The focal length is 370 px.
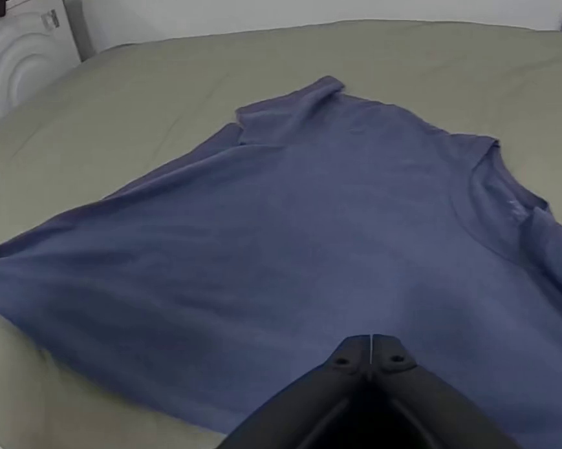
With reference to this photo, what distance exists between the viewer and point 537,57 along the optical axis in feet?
1.808

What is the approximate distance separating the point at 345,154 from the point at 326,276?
0.532 ft

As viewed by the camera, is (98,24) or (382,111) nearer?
(382,111)

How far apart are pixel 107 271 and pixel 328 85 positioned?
397 millimetres

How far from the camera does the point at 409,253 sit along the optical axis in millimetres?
287

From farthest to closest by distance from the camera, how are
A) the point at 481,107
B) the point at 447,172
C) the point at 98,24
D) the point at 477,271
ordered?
the point at 98,24 > the point at 481,107 > the point at 447,172 > the point at 477,271

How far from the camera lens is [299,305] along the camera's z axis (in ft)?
0.907

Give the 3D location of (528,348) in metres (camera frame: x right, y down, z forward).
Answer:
(0.157, 0.088, 0.197)

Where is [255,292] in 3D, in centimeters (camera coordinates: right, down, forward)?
(-2.2, 5.4, 29.3)

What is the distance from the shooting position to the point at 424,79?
52.7 centimetres

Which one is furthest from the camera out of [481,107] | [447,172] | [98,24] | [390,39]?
[98,24]

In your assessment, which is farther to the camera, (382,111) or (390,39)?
(390,39)

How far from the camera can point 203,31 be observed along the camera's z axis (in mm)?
1216

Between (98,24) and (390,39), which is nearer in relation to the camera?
(390,39)

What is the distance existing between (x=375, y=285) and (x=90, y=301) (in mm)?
255

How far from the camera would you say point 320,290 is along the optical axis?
0.926ft

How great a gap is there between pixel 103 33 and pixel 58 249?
4.601 feet

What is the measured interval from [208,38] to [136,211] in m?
0.874

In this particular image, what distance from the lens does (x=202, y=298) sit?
29.7 centimetres

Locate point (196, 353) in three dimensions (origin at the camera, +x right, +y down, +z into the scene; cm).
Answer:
(-6.3, 9.1, 25.3)

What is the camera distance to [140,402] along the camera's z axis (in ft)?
0.810

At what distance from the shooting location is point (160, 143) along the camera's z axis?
20.84 inches

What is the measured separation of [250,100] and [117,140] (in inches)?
9.20
